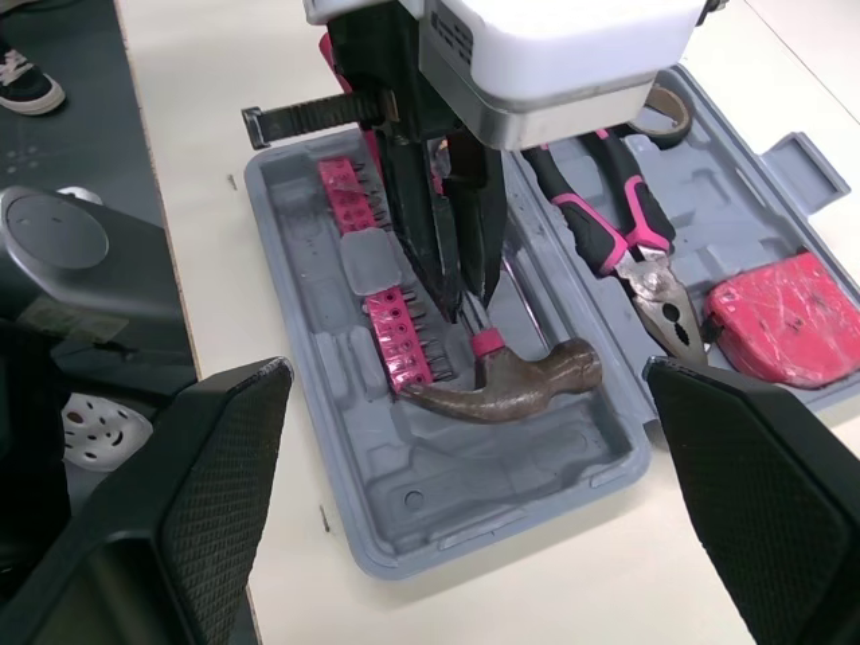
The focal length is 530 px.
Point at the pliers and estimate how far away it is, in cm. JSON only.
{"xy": [634, 254], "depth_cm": 24.5}
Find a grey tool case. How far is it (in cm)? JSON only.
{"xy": [432, 489], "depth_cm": 20.2}
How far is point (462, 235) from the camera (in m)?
0.18
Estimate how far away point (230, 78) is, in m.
0.30
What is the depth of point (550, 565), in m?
0.20
